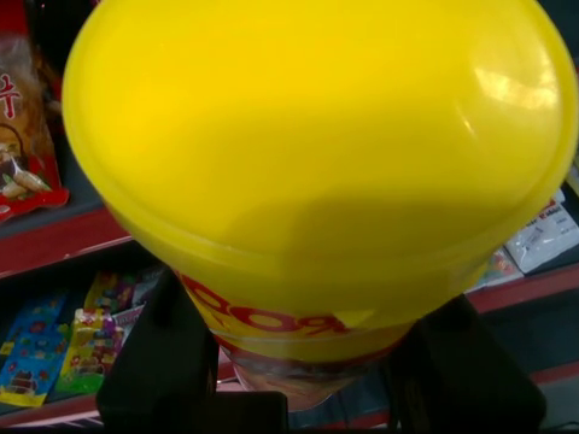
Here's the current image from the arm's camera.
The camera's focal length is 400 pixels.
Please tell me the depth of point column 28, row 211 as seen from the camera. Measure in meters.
approx. 0.373 metres
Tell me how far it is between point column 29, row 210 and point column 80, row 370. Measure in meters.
approx. 0.440 metres
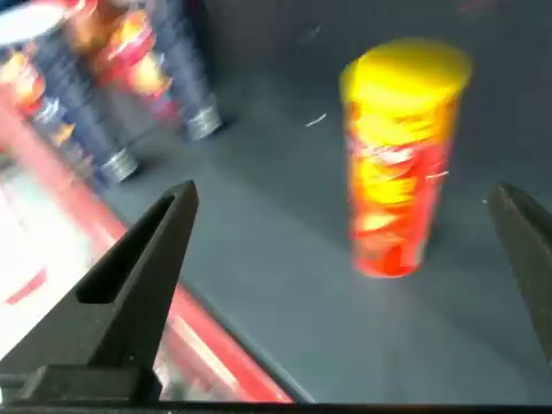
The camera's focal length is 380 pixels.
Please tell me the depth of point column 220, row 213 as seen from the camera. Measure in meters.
approx. 0.446 metres
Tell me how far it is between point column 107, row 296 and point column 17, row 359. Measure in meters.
approx. 0.020 metres
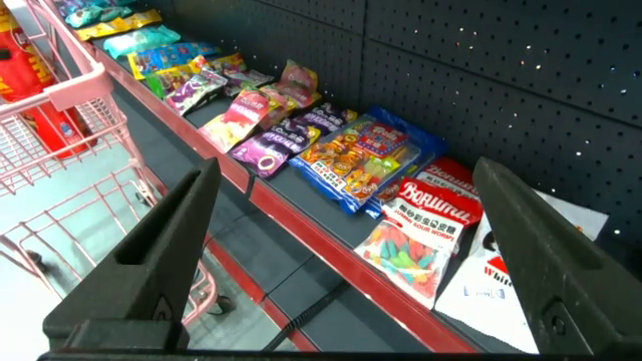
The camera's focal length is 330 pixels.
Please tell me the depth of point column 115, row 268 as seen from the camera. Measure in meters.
approx. 0.075 metres
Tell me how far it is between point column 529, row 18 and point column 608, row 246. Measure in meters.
approx. 0.342 metres
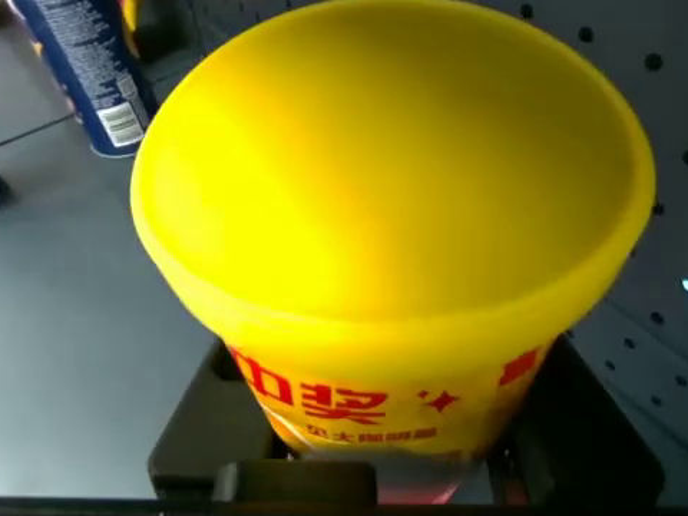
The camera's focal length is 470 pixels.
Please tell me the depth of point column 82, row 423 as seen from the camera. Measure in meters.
approx. 0.242 metres
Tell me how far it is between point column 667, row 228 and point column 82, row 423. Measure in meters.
approx. 0.284 metres
